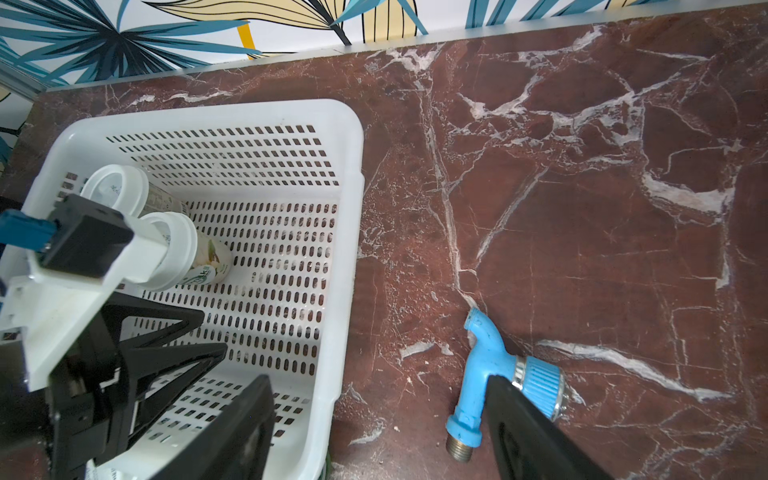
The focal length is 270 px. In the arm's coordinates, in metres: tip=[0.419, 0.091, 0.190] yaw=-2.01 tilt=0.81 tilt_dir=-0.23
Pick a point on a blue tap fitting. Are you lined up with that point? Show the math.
Blue tap fitting: pixel (534, 375)
Where the gripper would land, going straight down: (416, 354)
Offset right in the picture: about 0.091 m
Offset up in the picture: about -0.009 m
Picture right, in the arm's axes = (cos(yaw), sin(yaw)) = (cos(-2.01), sin(-2.01)) = (-0.425, -0.905)
Picture up, in the arm's axes = (-sin(yaw), cos(yaw)) = (0.905, -0.425)
Move = offset right * picture right + offset up * picture up = 0.091 * (-0.425, -0.905) + (-0.009) * (0.905, -0.425) = (-0.047, -0.079) m
New position = tip + move = (0.419, 0.091) + (-0.047, -0.079) = (0.372, 0.012) m
Length of the move = sqrt((-0.047)^2 + (-0.079)^2) = 0.092 m
Lined up (within 0.02 m)? 0.092 >= 0.02, so no
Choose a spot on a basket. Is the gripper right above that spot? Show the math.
Basket: pixel (260, 165)
Where the gripper would land, going straight down: (416, 354)
Offset right in the picture: about -0.157 m
Offset up in the picture: about 0.176 m
Picture right, in the arm's axes = (cos(yaw), sin(yaw)) = (cos(-2.01), sin(-2.01)) = (-0.425, -0.905)
Picture up, in the arm's axes = (-sin(yaw), cos(yaw)) = (0.905, -0.425)
Move = offset right * picture right + offset up * picture up = -0.157 * (-0.425, -0.905) + 0.176 * (0.905, -0.425) = (0.226, 0.067) m
New position = tip + move = (0.419, 0.091) + (0.226, 0.067) = (0.645, 0.158) m
Length of the move = sqrt(0.226^2 + 0.067^2) = 0.236 m
Lined up (within 0.02 m)? 0.236 >= 0.02, so no
